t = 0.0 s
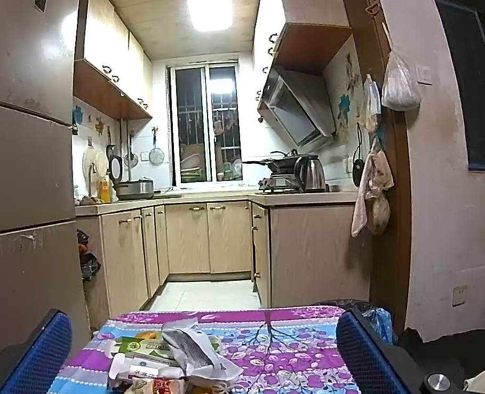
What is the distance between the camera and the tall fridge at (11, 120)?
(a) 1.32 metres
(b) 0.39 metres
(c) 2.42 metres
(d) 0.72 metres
(d)
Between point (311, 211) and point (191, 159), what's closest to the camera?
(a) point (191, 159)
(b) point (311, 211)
(b)
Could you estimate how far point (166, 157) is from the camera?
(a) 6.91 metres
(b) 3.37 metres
(b)
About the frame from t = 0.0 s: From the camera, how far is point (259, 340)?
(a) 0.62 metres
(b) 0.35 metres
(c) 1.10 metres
(a)
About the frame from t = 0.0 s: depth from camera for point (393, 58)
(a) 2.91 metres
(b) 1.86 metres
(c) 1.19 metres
(c)
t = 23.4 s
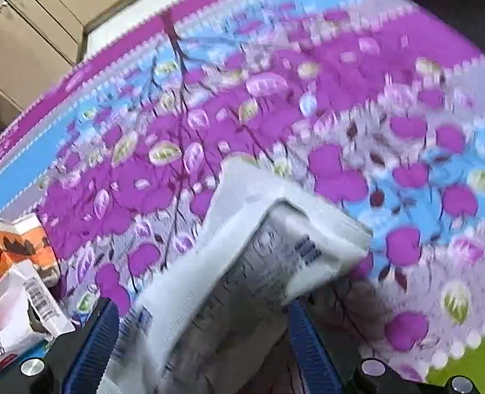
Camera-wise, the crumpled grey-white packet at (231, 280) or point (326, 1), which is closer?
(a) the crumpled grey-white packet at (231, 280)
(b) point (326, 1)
(a)
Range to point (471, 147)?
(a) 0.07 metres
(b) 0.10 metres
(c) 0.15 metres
(c)
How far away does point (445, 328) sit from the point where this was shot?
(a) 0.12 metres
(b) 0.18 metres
(a)
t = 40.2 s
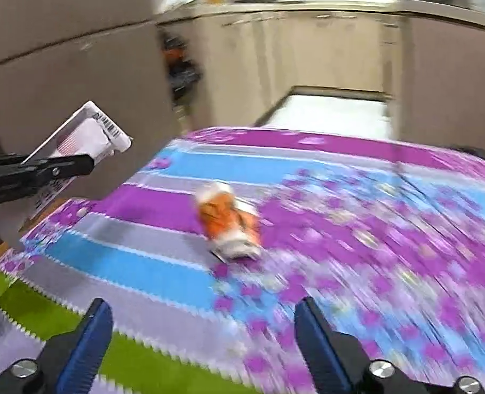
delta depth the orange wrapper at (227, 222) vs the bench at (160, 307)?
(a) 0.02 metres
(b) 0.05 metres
(b)
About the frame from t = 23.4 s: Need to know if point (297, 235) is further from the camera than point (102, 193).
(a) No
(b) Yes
(a)
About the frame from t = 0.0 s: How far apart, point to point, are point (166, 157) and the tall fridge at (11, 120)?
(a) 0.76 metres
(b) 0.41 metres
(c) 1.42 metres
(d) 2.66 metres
(d)
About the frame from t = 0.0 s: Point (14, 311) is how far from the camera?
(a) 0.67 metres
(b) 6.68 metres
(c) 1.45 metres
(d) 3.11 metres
(a)
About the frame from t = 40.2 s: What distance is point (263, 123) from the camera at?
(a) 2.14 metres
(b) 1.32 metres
(a)
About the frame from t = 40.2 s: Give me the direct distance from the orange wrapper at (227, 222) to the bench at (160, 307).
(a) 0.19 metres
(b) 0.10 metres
(b)
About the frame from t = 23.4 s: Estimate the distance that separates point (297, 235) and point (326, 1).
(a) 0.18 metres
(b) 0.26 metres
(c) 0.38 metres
(b)
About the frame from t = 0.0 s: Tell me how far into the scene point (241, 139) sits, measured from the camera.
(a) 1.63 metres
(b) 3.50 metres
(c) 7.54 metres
(b)
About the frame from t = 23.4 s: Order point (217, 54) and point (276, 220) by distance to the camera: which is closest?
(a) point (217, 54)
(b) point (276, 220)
(b)
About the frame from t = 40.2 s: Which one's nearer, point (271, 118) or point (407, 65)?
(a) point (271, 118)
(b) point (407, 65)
(b)
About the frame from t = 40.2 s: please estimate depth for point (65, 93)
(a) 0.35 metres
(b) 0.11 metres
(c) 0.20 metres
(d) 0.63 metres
(d)
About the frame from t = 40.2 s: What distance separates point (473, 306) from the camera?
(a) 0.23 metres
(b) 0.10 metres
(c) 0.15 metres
(a)
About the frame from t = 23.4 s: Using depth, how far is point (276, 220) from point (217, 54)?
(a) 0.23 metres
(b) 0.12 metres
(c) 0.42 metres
(a)
